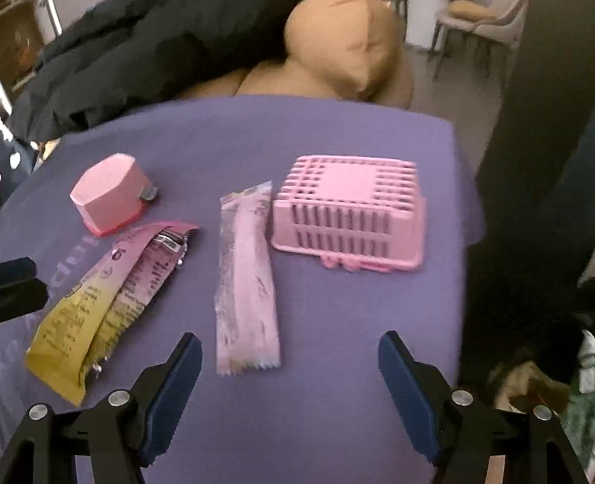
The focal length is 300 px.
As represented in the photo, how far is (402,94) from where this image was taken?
38.1 cm

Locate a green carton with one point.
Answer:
(588,382)

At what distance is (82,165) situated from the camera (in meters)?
0.286

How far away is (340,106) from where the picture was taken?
0.278 metres

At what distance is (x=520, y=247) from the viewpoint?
273 millimetres

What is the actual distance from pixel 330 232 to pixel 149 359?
0.383 ft

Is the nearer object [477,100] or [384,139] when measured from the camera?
[384,139]

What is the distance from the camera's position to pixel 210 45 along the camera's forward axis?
382mm

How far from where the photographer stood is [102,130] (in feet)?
1.090

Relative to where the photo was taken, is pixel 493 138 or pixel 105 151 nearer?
pixel 105 151

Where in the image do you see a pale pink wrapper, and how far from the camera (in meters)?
[246, 284], 0.142 meters

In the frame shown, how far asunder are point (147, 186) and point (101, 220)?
0.047m

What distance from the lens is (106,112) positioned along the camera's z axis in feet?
1.100

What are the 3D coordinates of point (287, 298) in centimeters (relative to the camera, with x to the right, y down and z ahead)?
(-0.5, 2.9, 15.3)

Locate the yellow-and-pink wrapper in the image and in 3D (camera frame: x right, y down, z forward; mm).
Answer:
(108,293), at (-100, 26, 137)

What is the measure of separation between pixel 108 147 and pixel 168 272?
0.241m

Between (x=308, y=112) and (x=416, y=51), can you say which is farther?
(x=416, y=51)

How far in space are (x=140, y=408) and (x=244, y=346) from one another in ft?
0.221

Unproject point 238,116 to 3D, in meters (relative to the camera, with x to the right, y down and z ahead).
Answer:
(-0.059, -0.128, 0.286)

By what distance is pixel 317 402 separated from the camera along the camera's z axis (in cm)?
11.8
